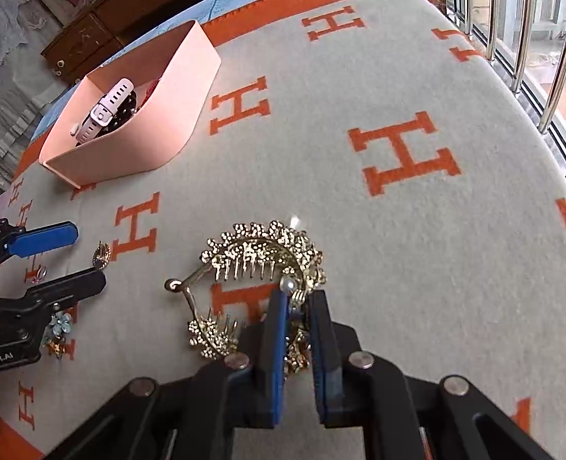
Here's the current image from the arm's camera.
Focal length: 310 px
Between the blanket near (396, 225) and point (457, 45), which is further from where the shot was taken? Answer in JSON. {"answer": "point (457, 45)"}
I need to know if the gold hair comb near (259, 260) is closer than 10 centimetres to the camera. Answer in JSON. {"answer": false}
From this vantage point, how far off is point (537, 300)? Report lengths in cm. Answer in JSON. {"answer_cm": 9.1}
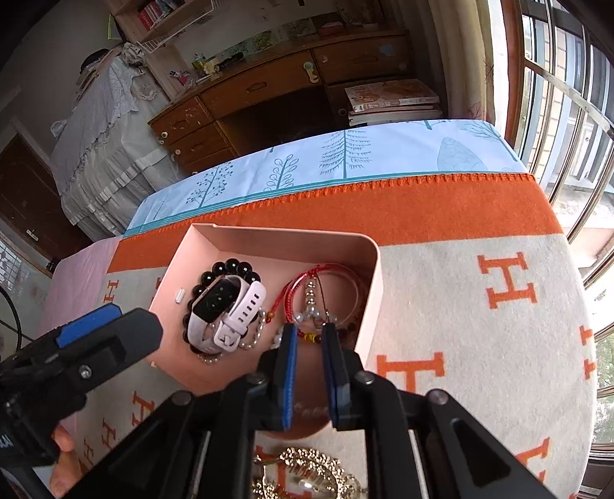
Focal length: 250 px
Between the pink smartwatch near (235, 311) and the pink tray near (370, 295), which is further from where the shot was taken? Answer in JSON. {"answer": "pink smartwatch"}
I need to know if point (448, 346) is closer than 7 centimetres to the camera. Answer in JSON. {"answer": false}
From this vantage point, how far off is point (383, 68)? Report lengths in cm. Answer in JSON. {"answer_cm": 65.0}
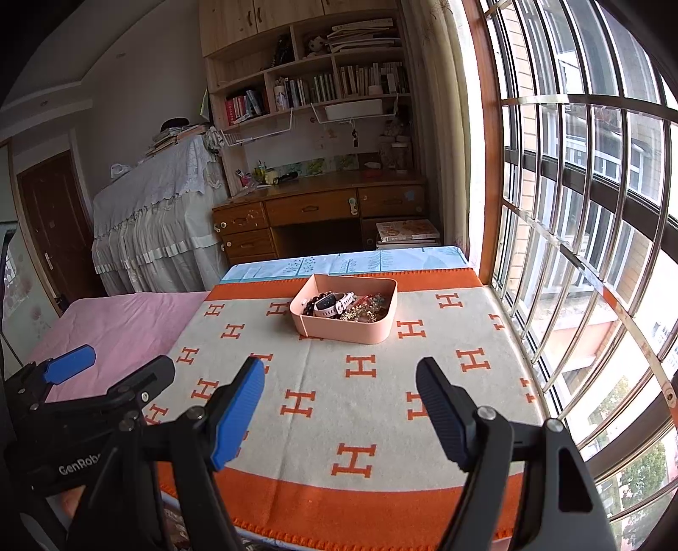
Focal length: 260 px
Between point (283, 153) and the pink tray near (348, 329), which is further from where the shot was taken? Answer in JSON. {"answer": "point (283, 153)"}
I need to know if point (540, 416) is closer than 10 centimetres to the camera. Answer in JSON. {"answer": false}
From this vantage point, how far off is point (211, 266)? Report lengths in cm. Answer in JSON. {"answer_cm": 145.7}
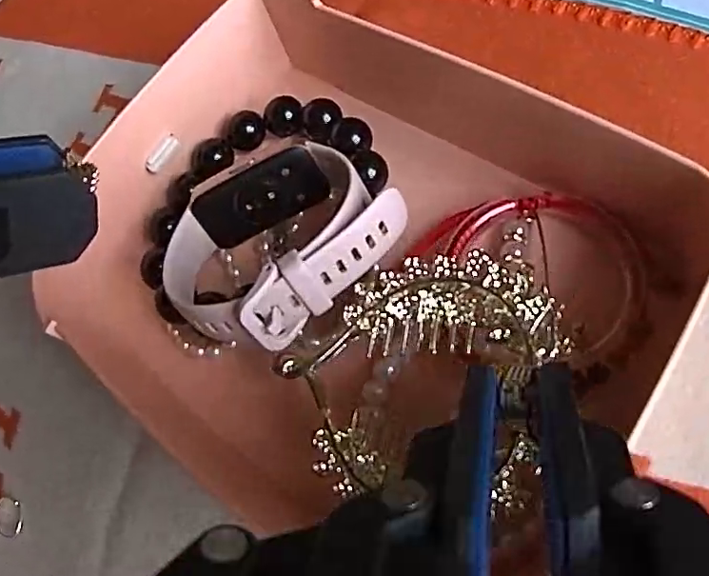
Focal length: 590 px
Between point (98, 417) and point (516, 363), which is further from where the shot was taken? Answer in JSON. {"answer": "point (98, 417)"}
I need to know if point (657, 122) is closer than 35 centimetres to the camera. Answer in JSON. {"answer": true}
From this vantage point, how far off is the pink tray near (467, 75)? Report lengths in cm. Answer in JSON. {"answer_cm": 15.0}
